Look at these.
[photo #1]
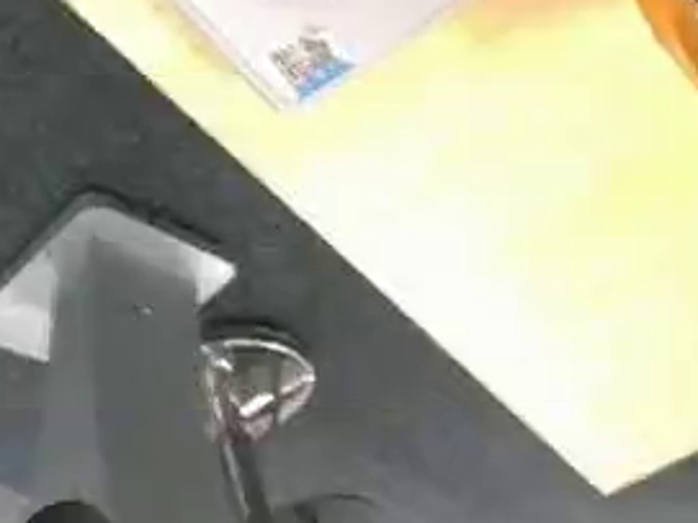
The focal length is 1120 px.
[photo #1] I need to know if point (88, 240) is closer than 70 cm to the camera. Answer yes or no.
no
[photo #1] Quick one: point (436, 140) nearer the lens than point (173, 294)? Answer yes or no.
yes
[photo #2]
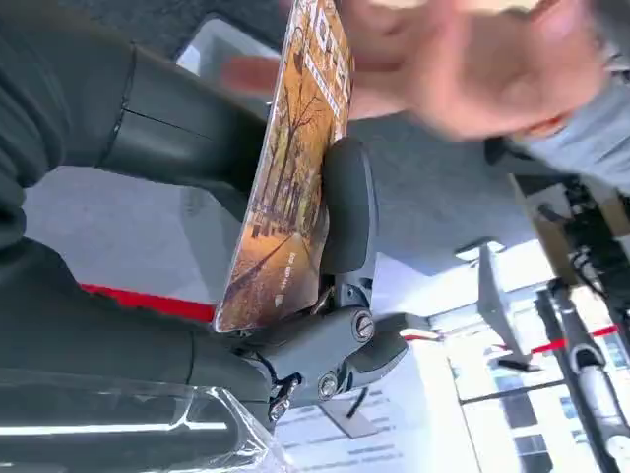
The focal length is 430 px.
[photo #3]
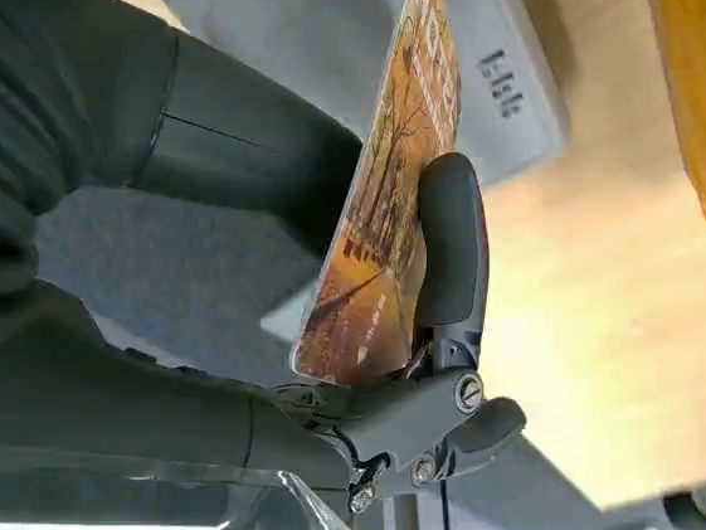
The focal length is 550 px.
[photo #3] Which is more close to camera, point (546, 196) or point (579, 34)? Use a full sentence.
Of the two, point (546, 196) and point (579, 34), the one nearest the camera is point (579, 34).
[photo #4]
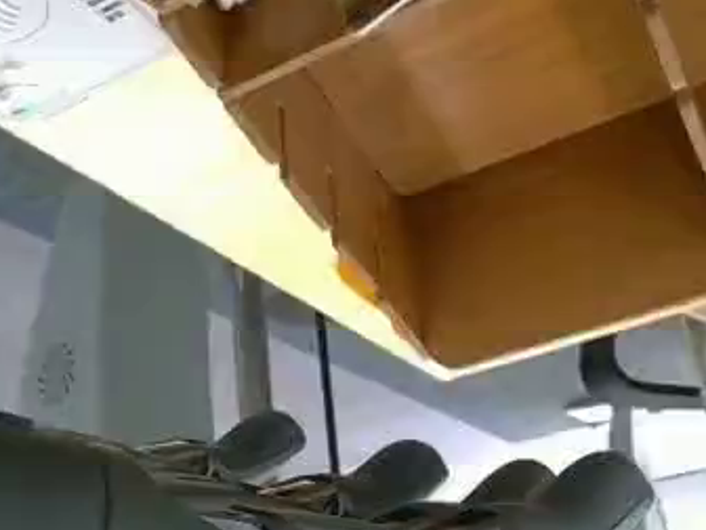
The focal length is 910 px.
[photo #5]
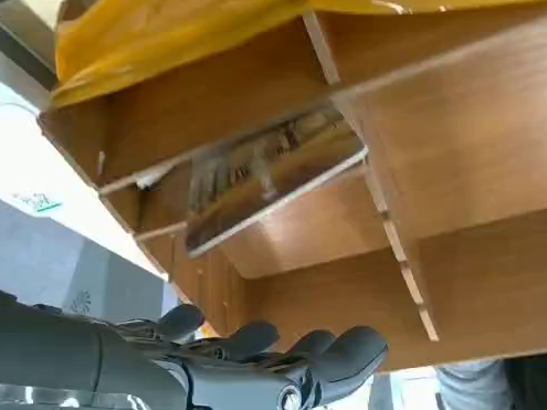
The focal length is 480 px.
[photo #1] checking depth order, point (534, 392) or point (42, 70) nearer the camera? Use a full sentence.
Of point (534, 392) and point (42, 70), the lower depth value goes to point (534, 392).
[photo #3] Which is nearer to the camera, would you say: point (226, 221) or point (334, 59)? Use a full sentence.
Of the two, point (226, 221) and point (334, 59), the one nearest the camera is point (334, 59).
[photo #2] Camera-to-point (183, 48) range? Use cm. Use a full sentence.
Looking through the camera, point (183, 48) is about 124.3 cm away.
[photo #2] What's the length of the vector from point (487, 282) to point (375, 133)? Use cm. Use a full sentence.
In the real scene, point (487, 282) and point (375, 133) are separated by 187.2 cm, point to point.
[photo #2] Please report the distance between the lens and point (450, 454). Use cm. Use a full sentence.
The distance between the lens and point (450, 454) is 401.5 cm.
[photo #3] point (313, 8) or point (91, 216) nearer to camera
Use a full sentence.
From the camera's viewpoint, the closer of point (313, 8) and point (91, 216) is point (313, 8).
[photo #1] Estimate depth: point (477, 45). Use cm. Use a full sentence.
Relative to the camera, point (477, 45) sits at a depth of 41.8 cm.
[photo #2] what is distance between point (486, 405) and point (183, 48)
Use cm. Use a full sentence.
Taking depth into account, point (486, 405) and point (183, 48) are 422.8 cm apart.
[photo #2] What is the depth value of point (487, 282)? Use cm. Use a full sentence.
The camera depth at point (487, 282) is 314.6 cm.
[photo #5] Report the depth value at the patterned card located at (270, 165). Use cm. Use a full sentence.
The patterned card located at (270, 165) has a depth from the camera of 14.3 cm.
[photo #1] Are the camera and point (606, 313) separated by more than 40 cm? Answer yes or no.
yes
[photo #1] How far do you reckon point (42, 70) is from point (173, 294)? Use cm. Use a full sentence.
The vector from point (42, 70) to point (173, 294) has a length of 39.4 cm.
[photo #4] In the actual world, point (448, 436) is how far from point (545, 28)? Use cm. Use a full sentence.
In the real scene, point (448, 436) and point (545, 28) are separated by 346.9 cm, point to point.
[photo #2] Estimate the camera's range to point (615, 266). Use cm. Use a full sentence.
The z-distance from the camera to point (615, 266) is 148.9 cm.
